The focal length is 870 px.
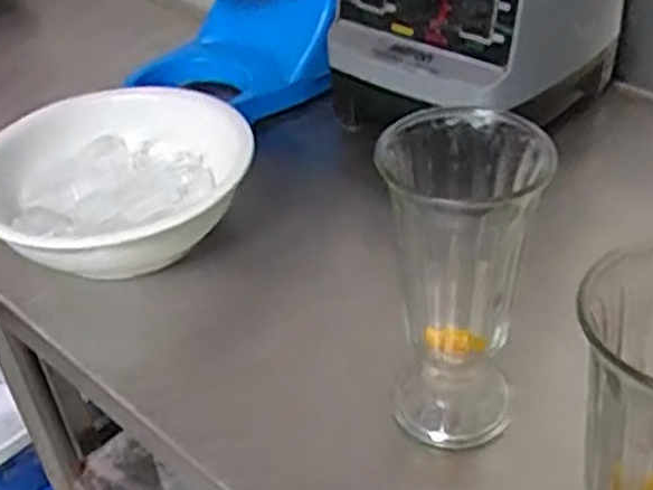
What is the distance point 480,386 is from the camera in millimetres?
517

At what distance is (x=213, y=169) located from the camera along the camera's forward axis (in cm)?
72.6

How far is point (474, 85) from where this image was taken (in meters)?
0.703

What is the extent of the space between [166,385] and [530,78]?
38.6 cm

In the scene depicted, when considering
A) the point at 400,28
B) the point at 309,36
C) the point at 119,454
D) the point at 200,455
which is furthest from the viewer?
the point at 119,454

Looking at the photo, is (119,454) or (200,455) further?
(119,454)

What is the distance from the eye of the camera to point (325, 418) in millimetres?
531

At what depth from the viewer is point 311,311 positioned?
60.2 centimetres

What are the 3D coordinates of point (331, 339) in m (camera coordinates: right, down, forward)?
(0.003, 0.062, 0.571)

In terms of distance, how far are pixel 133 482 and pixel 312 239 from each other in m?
0.467

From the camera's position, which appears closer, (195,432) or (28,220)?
(195,432)

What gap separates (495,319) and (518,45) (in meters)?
0.299

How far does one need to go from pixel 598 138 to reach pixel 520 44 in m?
0.163

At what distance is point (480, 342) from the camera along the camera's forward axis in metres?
0.476

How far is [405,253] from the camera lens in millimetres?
453

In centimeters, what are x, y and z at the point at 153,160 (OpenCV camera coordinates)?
(-14.4, -7.0, 73.3)

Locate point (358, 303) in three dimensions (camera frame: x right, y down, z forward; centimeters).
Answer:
(2.1, 3.9, 58.2)

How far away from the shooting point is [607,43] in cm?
79.5

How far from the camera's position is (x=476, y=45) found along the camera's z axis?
702 millimetres

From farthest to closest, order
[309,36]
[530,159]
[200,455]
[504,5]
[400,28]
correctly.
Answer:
1. [309,36]
2. [400,28]
3. [504,5]
4. [200,455]
5. [530,159]

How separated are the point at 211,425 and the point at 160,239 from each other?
0.140m

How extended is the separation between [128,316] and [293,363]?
0.494ft

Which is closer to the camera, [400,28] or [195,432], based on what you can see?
[195,432]
